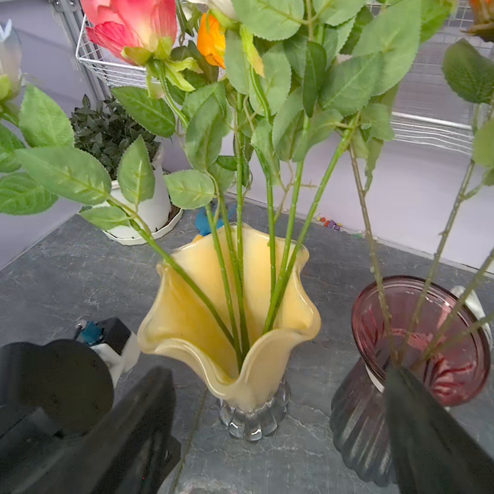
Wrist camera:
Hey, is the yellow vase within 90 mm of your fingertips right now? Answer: no
